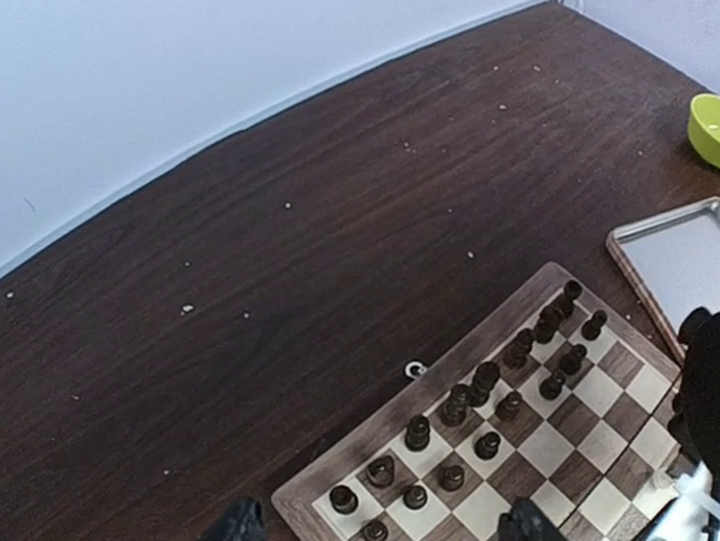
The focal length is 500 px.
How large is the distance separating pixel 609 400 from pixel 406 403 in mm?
149

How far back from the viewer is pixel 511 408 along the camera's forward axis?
312mm

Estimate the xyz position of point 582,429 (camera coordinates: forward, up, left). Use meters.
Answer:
(0.314, -0.111, -0.155)

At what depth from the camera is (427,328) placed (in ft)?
1.29

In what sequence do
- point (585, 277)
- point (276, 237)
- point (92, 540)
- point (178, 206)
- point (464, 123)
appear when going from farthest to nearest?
point (464, 123)
point (178, 206)
point (276, 237)
point (585, 277)
point (92, 540)

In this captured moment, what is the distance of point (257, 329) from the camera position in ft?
1.32

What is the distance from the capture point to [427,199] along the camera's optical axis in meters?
0.47

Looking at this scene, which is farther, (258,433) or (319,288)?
(319,288)

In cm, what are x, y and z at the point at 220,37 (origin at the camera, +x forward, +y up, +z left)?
(48.0, 24.7, 15.1)

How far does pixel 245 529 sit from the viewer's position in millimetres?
82

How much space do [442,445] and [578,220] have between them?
26.5 centimetres

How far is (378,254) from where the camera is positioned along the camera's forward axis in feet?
1.44

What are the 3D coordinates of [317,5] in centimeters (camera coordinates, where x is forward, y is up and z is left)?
(52.5, 30.8, 5.1)

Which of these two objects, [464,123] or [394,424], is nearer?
[394,424]

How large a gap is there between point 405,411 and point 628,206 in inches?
12.58

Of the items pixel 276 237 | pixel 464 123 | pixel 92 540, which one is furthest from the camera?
pixel 464 123

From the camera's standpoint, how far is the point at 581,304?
37.1 centimetres

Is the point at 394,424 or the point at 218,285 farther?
the point at 218,285

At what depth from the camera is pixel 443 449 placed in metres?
0.31

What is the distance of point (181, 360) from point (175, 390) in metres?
0.03

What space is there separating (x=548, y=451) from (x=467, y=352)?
94 millimetres

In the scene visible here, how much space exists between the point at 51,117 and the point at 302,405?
1.197 ft

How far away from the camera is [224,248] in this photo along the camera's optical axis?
45.0 cm
